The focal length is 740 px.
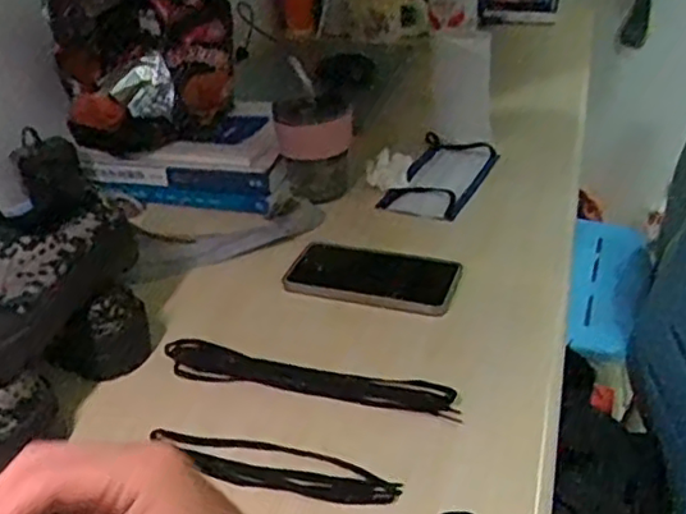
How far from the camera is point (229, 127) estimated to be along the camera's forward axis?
3.035 ft

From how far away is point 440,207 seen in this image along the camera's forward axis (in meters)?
0.79

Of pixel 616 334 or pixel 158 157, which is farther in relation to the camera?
pixel 616 334

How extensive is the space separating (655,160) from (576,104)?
368 mm

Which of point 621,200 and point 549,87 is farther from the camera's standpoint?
point 621,200

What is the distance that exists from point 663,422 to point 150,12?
0.71m

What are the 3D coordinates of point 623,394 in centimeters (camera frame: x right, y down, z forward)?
(39.5, 19.3, 103.8)

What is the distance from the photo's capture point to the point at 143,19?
0.84 m

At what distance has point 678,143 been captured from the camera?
1.39 metres

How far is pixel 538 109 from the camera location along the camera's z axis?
1059 millimetres

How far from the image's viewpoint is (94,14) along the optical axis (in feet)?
2.75

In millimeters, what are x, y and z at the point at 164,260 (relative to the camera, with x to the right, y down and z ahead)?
(-178, 3, 733)

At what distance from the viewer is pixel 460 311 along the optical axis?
24.69 inches

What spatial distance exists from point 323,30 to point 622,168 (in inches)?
25.30

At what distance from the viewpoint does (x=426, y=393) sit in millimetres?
554

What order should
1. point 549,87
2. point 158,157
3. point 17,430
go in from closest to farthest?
1. point 17,430
2. point 158,157
3. point 549,87

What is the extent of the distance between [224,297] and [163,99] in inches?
9.42

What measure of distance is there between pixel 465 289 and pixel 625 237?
2.392ft

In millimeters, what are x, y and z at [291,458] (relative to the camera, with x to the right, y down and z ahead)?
(-36, 140, 510)

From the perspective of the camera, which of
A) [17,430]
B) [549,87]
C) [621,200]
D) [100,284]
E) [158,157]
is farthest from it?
[621,200]

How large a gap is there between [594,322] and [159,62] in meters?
0.72

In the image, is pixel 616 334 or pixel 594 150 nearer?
pixel 616 334

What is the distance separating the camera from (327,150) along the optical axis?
850mm
